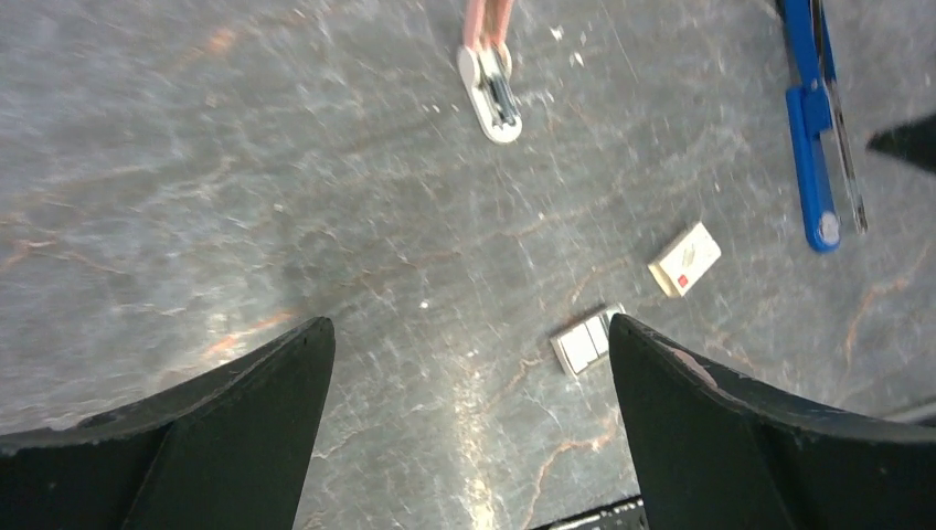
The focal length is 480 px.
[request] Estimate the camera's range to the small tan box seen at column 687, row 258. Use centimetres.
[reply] 36.1 cm
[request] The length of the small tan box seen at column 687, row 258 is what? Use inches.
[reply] 2.2 in
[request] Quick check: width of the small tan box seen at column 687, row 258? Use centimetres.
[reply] 3.6 cm
